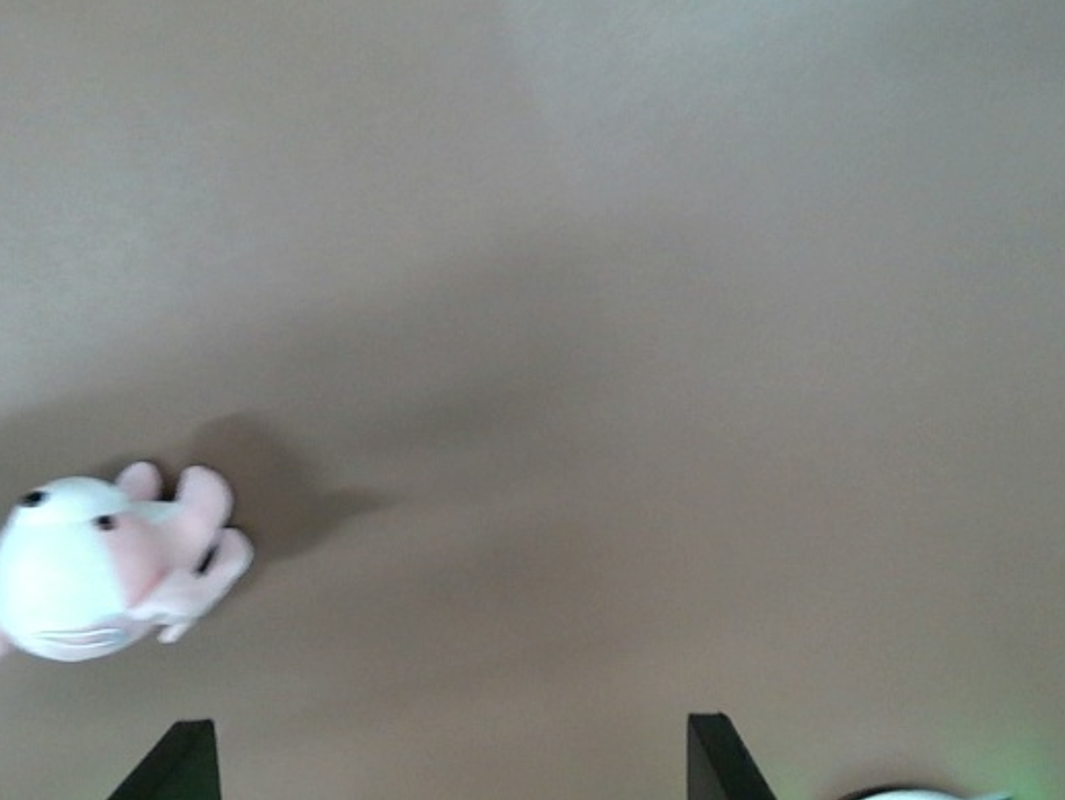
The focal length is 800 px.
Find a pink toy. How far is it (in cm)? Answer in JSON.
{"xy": [97, 561], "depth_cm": 48.0}
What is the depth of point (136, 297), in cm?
56.5
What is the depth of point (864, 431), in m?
0.534
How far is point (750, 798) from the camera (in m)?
0.117
